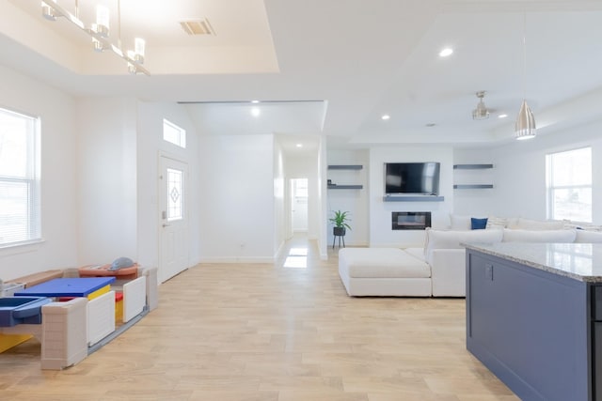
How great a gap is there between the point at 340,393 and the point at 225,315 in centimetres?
173

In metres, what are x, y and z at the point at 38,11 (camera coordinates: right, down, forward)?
(-2.32, -1.67, 2.59)

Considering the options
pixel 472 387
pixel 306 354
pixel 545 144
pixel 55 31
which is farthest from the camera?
pixel 545 144

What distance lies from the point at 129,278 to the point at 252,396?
2248 mm

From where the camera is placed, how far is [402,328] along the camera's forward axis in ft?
9.61

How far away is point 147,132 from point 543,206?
7.83 metres

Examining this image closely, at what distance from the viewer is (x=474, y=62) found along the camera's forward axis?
11.5 ft

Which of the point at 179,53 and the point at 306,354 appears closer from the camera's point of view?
the point at 306,354

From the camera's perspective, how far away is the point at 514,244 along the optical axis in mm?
2309

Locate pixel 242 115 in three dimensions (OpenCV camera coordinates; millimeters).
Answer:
(-1072, -1560, 5367)

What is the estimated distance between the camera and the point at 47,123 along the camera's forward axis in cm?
338

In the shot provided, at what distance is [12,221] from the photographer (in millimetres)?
3025

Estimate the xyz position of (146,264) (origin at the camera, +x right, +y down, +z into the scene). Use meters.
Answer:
(-2.10, 0.87, 3.99)

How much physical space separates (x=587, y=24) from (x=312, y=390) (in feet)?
13.0

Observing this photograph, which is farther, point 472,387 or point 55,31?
point 55,31

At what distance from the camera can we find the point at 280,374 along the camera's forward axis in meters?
2.17

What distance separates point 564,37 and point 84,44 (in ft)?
16.3

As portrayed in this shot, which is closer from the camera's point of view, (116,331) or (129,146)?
(116,331)

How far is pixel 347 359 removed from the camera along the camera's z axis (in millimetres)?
2365

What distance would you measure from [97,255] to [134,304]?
1205mm

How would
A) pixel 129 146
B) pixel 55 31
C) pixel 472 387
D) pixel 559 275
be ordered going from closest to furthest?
pixel 559 275
pixel 472 387
pixel 55 31
pixel 129 146

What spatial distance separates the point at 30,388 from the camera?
2.01m

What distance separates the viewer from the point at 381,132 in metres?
7.21
